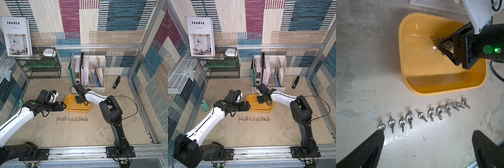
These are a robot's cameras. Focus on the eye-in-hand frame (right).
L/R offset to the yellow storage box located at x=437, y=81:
right: 2.4 cm
